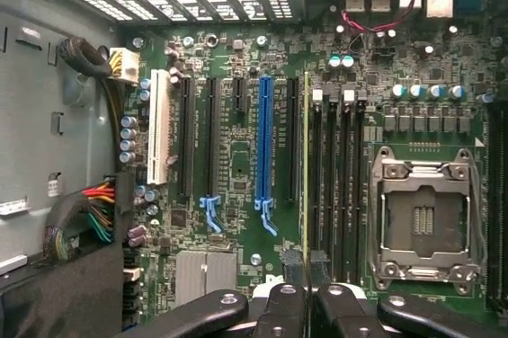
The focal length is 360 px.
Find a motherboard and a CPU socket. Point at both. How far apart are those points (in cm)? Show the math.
Motherboard: at (392, 152), depth ~ 25.9 cm
CPU socket: at (423, 230), depth ~ 25.3 cm
Offset in the image plane ~ 6.0 cm
Depth offset = 25.9 - 25.3 = 0.6 cm
Straight-line distance = sqrt(offset in the image plane**2 + depth offset**2) = sqrt(6.0**2 + 0.6**2) = 6.0 cm
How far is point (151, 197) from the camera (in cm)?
27.0
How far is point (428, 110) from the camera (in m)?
0.257
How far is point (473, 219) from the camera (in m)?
0.250
